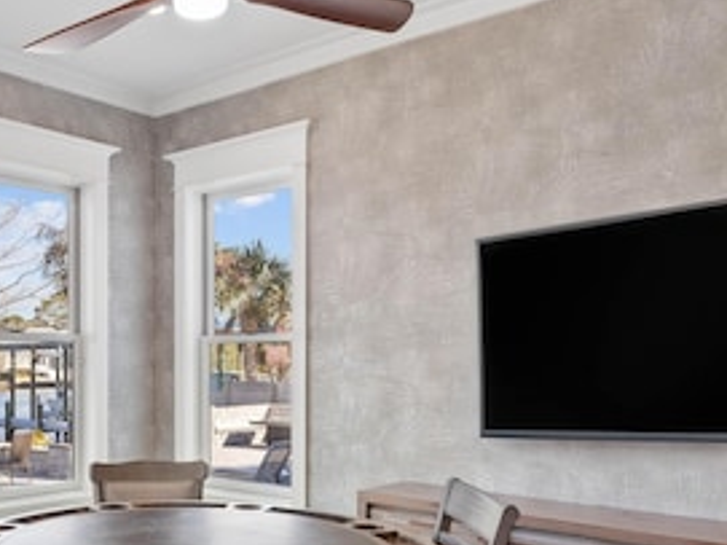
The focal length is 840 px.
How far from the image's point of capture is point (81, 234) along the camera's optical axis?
180 inches

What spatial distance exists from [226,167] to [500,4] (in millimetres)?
1561

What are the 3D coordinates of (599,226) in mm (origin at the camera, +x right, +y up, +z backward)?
(853, 152, -3551)

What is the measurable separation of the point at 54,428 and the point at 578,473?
262 centimetres

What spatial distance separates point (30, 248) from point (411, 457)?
89.0 inches

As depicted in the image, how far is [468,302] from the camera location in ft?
12.6

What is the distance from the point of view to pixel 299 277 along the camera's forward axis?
429cm

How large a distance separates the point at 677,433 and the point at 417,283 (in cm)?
121

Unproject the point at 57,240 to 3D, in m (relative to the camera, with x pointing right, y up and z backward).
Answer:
(-1.70, 0.19, -4.49)

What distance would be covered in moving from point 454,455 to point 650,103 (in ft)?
5.11

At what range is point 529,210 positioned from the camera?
3.73 m

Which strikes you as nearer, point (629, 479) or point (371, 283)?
point (629, 479)

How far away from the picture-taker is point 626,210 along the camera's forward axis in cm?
354

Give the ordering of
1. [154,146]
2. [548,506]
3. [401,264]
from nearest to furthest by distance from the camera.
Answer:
[548,506]
[401,264]
[154,146]

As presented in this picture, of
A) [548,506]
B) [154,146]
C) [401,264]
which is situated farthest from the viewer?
[154,146]

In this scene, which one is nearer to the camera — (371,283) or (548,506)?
(548,506)

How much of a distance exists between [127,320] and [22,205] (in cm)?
87

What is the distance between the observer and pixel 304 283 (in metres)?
4.27

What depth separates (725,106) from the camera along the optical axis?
3.39 meters

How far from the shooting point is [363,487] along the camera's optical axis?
3.98 meters

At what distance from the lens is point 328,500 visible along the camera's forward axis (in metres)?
4.07

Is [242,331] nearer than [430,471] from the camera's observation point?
No

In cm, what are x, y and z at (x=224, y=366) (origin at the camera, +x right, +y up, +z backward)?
(-79, -53, -464)
